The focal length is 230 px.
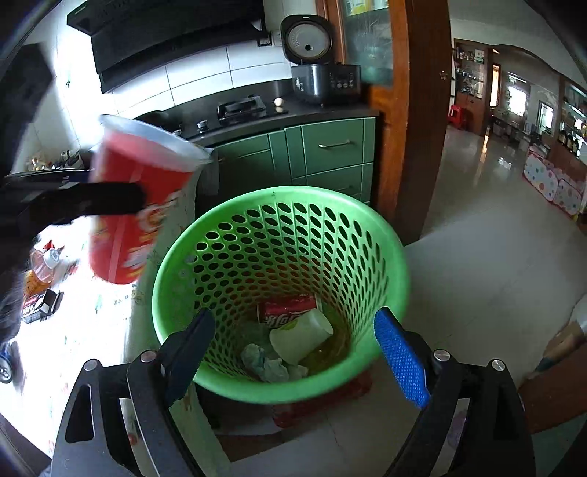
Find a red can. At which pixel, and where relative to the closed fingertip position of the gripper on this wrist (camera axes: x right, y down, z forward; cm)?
(288, 312), offset (-0.8, 7.0, 24.7)

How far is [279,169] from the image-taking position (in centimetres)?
79.7

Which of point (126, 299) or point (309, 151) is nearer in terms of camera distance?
point (126, 299)

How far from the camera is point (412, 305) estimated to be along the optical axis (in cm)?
93.9

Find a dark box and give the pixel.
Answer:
(40, 305)

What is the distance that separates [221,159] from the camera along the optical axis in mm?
699

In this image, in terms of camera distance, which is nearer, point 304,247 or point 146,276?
point 146,276

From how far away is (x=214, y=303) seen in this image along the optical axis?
316 mm

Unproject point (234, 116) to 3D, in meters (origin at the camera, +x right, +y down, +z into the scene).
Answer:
(-0.240, -0.545, 0.790)

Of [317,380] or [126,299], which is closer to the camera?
[317,380]

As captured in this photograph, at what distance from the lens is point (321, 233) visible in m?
0.331

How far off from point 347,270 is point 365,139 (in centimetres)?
71.7

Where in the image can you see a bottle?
(42, 264)

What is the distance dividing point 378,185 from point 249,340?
0.915 metres

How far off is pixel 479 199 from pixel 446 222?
66.5 cm

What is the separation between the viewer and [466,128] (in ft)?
9.376

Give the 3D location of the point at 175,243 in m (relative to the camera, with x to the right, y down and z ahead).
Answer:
(-0.146, -0.008, 0.255)

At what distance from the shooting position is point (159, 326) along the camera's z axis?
174 millimetres

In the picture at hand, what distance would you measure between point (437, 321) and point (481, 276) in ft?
1.542

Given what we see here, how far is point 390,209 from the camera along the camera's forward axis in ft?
3.253

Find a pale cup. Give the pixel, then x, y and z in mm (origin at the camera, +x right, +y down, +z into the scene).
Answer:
[301,338], at (13, 132, 322)
